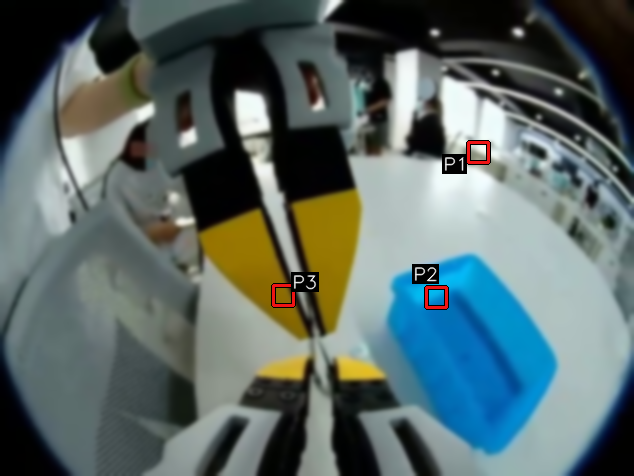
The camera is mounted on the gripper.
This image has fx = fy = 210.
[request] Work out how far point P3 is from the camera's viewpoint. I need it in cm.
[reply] 6.5 cm
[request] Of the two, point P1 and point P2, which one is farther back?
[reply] point P1
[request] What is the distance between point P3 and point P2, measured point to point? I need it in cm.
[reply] 20.6 cm
